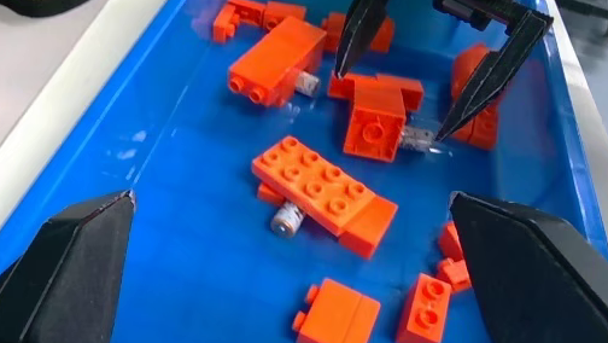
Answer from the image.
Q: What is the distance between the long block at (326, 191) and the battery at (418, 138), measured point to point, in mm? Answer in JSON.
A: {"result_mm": 79}
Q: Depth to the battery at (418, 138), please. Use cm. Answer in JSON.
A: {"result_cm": 28.1}
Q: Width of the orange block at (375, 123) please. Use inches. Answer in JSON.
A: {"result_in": 1.2}
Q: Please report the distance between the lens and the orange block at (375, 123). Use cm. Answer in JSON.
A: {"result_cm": 26.6}
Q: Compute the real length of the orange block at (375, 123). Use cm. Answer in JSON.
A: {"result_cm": 4.2}
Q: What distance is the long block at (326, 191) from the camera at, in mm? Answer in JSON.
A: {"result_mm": 240}
